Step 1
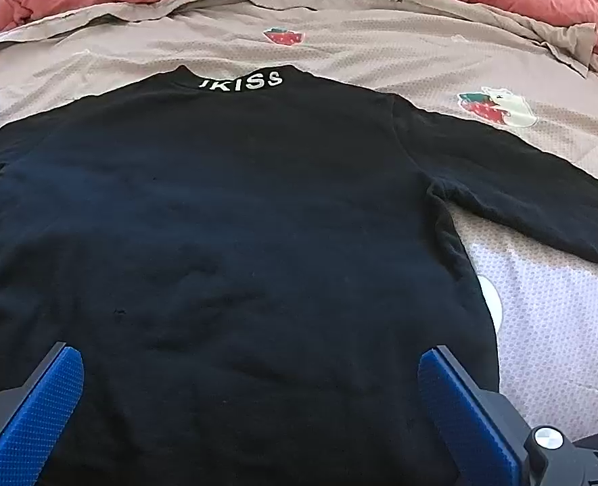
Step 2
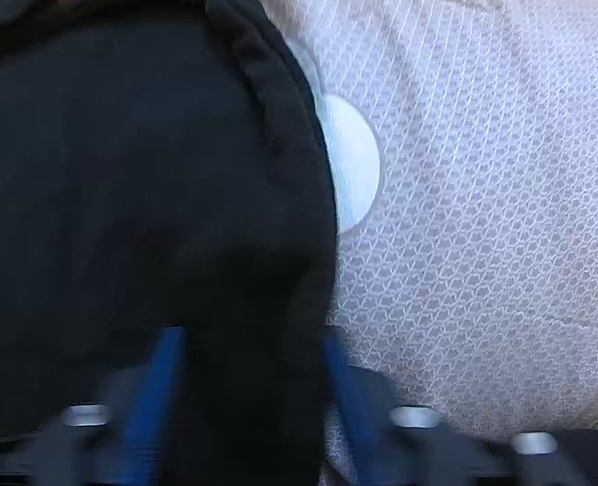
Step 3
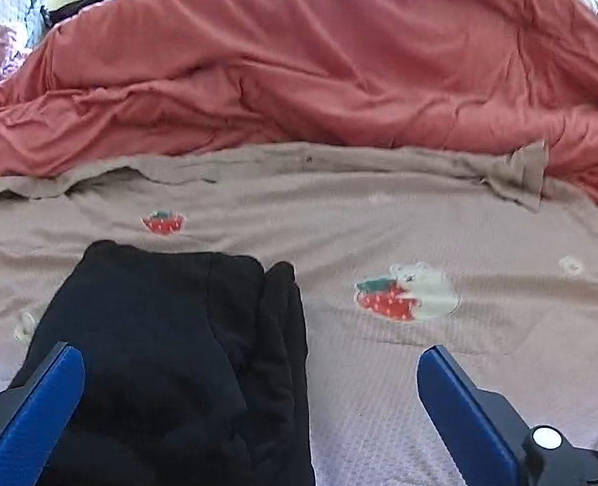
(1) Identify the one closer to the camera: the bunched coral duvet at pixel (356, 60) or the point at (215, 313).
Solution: the point at (215, 313)
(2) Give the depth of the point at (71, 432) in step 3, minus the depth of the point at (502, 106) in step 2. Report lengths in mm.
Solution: 51 mm
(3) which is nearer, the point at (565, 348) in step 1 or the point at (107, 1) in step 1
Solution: the point at (565, 348) in step 1
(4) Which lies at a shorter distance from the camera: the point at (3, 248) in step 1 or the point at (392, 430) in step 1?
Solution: the point at (392, 430) in step 1
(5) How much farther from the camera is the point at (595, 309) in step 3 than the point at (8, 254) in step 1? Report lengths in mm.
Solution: 77 mm
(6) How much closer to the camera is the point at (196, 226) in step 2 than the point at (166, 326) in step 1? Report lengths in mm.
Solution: 112 mm
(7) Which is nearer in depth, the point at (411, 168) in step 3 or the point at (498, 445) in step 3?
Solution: the point at (498, 445) in step 3
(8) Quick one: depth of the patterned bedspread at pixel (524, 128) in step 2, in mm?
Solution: 142 mm
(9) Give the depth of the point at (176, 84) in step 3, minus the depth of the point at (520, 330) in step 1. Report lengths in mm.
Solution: 375 mm
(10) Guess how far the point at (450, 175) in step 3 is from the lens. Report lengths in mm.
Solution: 584 mm
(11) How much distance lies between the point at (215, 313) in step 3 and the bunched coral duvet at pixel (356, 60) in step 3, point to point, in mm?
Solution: 543 mm
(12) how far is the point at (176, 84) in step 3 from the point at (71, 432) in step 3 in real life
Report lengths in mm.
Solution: 575 mm
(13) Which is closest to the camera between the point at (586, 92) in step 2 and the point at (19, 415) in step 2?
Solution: the point at (19, 415) in step 2
